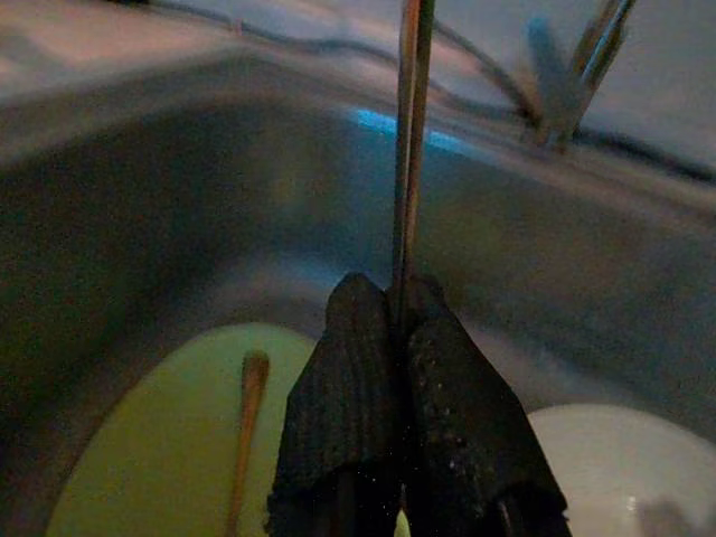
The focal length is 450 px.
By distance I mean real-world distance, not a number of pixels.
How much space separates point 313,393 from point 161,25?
41.8cm

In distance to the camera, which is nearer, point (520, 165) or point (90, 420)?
point (90, 420)

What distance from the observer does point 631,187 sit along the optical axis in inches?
12.84

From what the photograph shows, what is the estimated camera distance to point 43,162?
20.1cm

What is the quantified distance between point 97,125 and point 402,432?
0.234 meters

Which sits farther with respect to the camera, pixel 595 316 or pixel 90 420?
pixel 595 316

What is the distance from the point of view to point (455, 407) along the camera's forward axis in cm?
6.1

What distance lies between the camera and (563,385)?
366mm

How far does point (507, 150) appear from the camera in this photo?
33.4 cm

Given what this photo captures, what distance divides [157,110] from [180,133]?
22 millimetres

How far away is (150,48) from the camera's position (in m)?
0.325

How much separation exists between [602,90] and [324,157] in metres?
0.238

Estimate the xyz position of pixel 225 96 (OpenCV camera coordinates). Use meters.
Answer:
(-0.090, -0.114, 0.303)

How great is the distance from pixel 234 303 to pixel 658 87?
1.251ft

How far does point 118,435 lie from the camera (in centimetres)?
26.9

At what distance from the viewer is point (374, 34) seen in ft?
1.297

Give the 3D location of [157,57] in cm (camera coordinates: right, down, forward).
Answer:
(-14.2, -14.6, 31.2)

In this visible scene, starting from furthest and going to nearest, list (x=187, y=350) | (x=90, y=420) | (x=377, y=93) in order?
(x=377, y=93)
(x=187, y=350)
(x=90, y=420)

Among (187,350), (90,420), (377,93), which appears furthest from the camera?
(377,93)

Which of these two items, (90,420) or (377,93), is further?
(377,93)

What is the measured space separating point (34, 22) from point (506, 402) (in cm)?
39.7

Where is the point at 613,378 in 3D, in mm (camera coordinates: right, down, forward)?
(205, 92, 359)

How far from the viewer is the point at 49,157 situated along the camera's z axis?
0.204 meters
